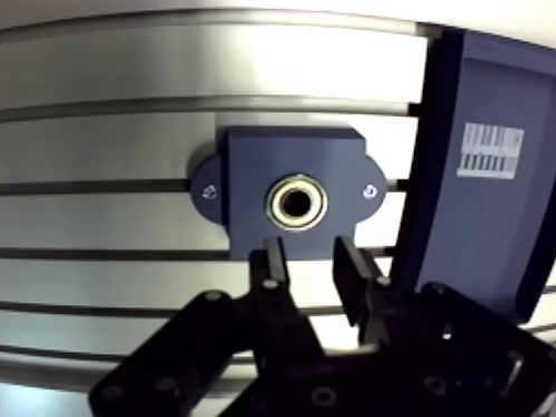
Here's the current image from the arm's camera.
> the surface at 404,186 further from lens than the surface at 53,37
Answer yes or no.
yes
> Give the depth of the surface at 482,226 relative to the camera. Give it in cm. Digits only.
28.3
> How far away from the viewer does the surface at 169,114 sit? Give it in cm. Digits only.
23.1
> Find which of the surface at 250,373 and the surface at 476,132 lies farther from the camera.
surface at 250,373
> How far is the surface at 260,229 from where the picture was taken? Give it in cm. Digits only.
24.2
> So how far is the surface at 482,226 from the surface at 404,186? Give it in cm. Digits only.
7.0
